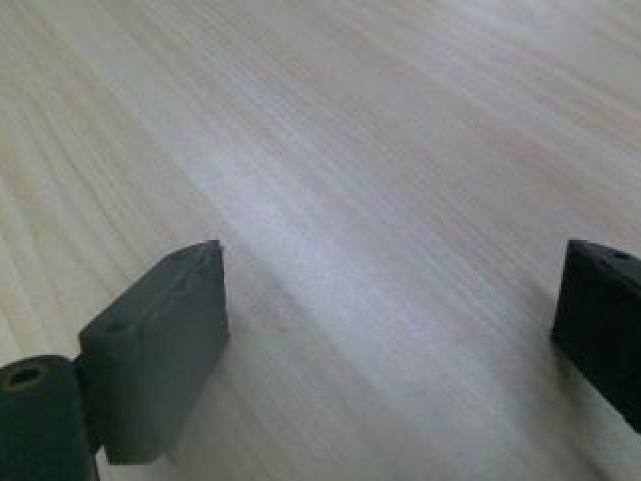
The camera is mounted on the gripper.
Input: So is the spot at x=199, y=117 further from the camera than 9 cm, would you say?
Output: yes
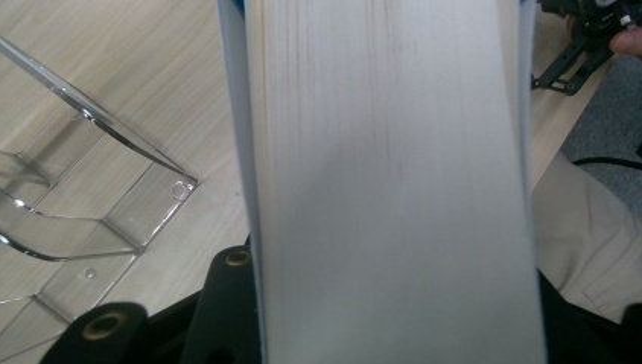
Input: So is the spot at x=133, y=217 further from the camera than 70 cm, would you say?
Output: no
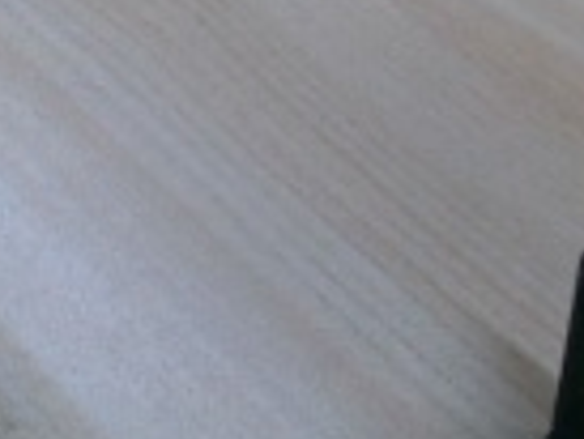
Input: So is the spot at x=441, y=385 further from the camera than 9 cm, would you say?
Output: yes
